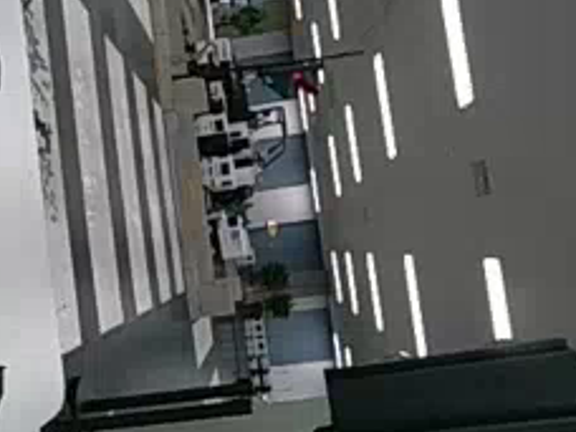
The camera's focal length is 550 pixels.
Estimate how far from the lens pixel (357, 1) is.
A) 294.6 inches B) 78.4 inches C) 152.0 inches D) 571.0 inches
A
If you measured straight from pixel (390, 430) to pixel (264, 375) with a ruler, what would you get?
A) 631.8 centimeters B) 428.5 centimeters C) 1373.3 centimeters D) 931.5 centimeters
C
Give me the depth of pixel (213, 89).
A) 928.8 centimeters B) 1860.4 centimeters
A
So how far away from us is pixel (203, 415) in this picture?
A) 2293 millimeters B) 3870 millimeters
A
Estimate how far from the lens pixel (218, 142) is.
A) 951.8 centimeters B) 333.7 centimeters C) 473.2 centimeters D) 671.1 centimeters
A
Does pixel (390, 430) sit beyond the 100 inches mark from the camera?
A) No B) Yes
A
